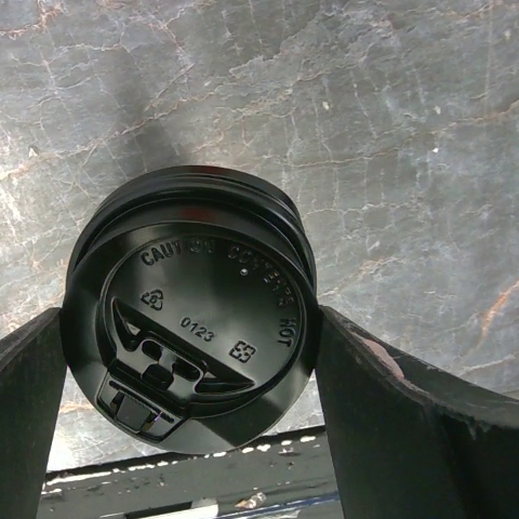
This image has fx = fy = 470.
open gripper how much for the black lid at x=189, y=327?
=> 7.2 centimetres.
